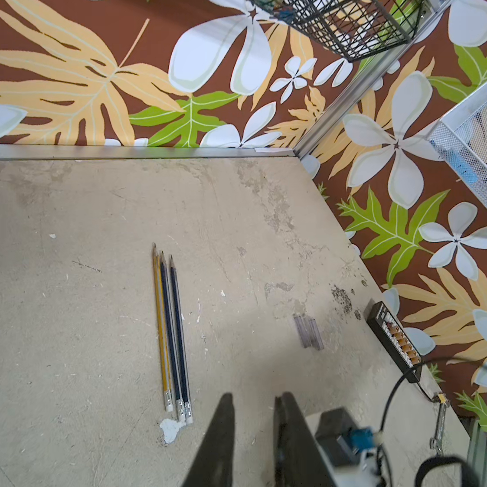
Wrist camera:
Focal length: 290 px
- Q: lateral offset of the yellow pencil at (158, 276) from the end effector's fingertips. A rough figure will do.
- Should be 12 centimeters to the left.
- Approach-axis distance from fingertips to the yellow pencil, please. A rough figure will do.
- 25 centimeters from the fingertips.
